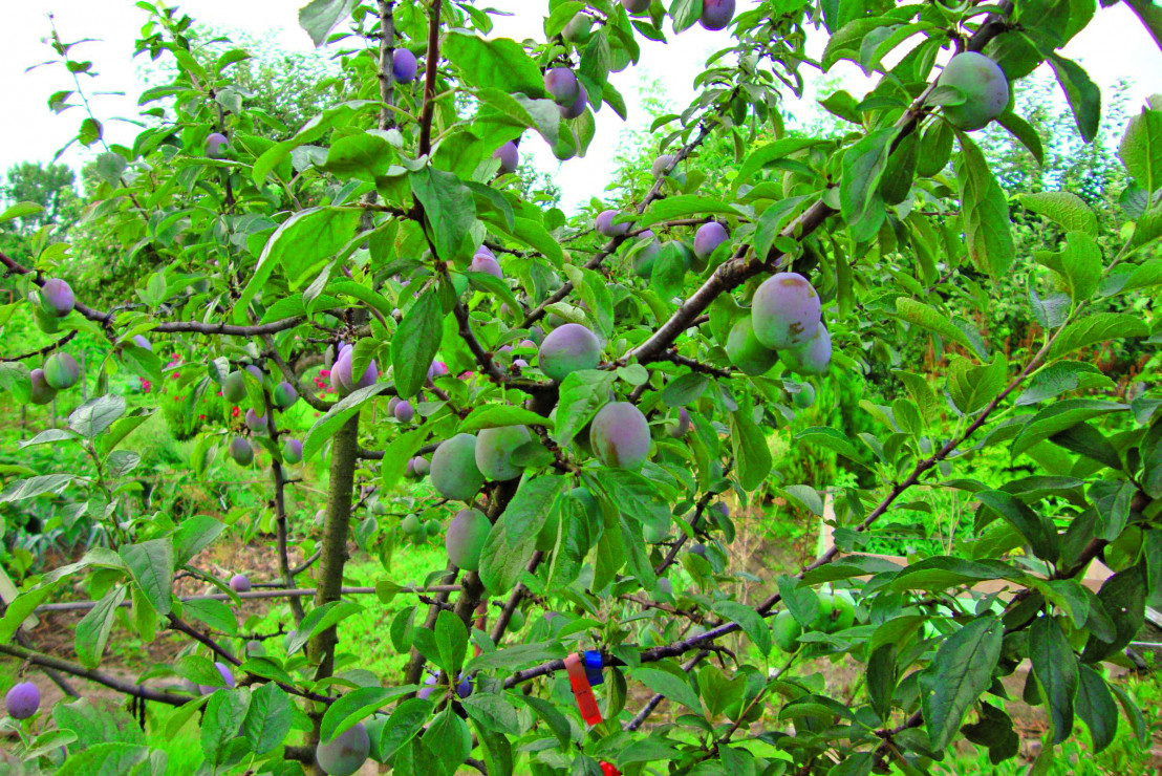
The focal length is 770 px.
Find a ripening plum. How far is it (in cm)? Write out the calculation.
Position in the image: (975, 90)
Endpoints: (971, 51), (978, 128)
Size in pixels = sqrt((978 - 971)^2 + (128 - 51)^2) = 77 px
Physical size: about 3.4 cm
Depth = focal length * physical size / size in pixels = 770 * 3.4 / 77 = 34.0 cm
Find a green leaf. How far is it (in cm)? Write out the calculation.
Position in the image: (985, 213)
Endpoints: (962, 132), (998, 278)
Size in pixels = sqrt((998 - 962)^2 + (278 - 132)^2) = 150 px
Physical size: about 7.5 cm
Depth = focal length * physical size / size in pixels = 770 * 7.5 / 150 = 38.5 cm
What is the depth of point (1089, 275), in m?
0.426
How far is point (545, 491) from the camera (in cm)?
39.8
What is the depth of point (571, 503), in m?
0.409
